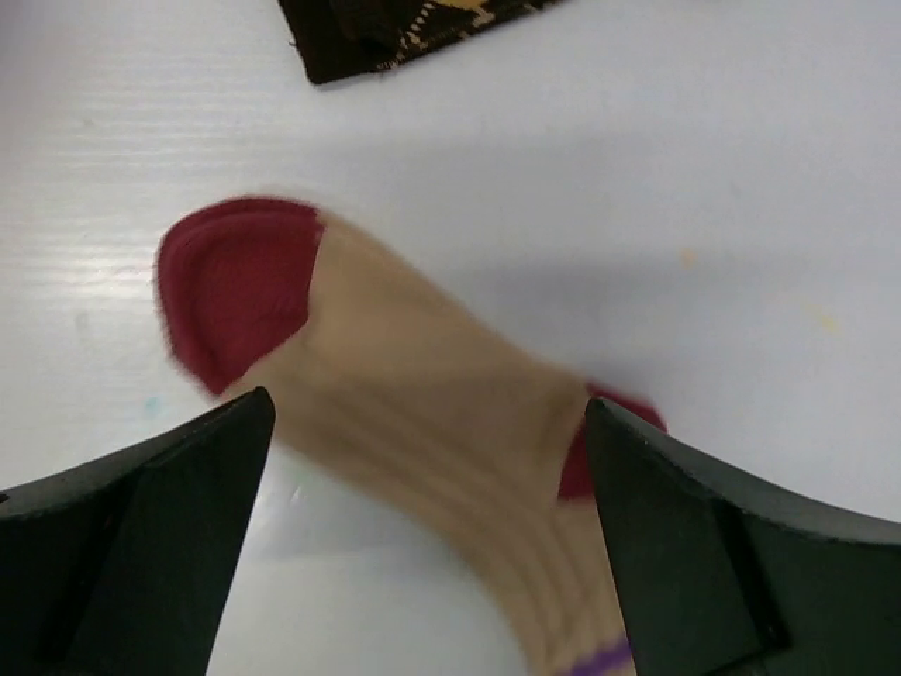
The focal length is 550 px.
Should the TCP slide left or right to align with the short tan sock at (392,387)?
left

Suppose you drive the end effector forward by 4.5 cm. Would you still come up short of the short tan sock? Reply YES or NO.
NO

